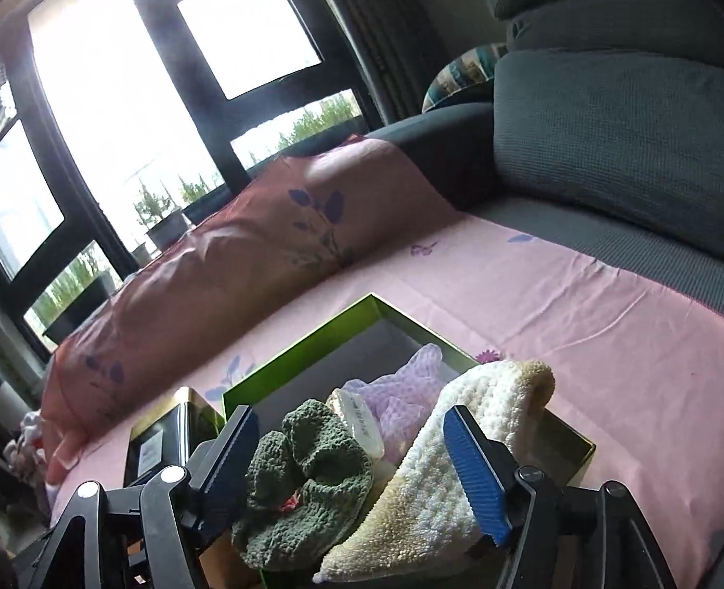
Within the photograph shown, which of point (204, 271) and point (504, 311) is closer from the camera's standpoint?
point (504, 311)

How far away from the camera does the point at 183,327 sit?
1.877 ft

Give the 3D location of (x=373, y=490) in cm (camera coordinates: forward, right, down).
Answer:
(13.4, 0.6, 9.3)

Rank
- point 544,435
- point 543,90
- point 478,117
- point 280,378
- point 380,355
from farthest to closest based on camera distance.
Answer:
point 478,117 > point 543,90 > point 380,355 > point 280,378 > point 544,435

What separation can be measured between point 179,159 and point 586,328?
143.1 cm

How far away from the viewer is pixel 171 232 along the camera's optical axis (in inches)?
48.03

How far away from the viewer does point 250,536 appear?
131 millimetres

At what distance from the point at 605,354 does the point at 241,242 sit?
0.625m

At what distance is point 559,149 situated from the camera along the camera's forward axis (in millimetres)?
487

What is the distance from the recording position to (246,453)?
90 millimetres

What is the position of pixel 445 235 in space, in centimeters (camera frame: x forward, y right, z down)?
(58.4, 15.7, -11.2)

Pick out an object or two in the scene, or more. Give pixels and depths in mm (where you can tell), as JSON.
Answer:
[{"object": "lilac mesh cloth", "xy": [408, 391]}, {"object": "white towel", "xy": [426, 483], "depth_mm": 117}]

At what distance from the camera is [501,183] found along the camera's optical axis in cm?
67.7

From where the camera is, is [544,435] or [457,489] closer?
[457,489]

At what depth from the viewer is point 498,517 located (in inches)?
2.36

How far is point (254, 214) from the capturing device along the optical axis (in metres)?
0.620

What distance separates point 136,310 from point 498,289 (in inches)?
26.69

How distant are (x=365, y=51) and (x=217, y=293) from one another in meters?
1.024
